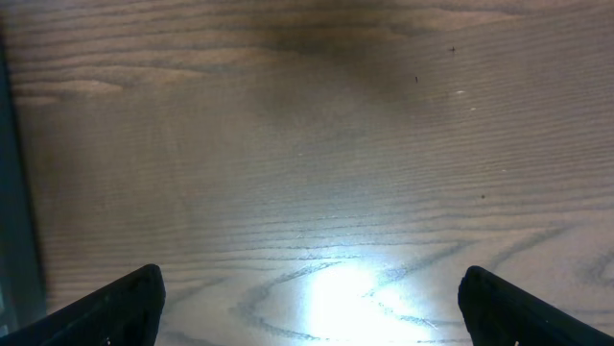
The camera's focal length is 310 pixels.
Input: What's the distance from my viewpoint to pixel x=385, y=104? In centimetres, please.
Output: 26.6
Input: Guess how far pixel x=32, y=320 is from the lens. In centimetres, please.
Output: 28.0
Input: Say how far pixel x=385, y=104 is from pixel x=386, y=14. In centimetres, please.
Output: 7.4
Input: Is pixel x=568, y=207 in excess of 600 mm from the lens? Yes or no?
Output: No.
